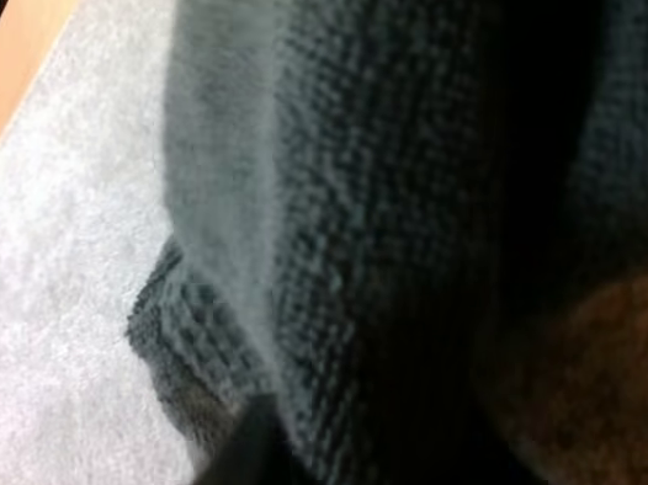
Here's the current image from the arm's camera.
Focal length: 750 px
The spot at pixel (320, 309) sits 10 cm from the camera.
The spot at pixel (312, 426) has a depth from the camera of 10 cm.
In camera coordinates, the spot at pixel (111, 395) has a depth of 28 cm.
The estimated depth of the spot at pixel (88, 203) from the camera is 30 cm.
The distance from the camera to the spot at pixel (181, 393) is 20 cm.
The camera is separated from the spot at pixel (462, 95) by 10 cm.
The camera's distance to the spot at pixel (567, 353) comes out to 13 cm.
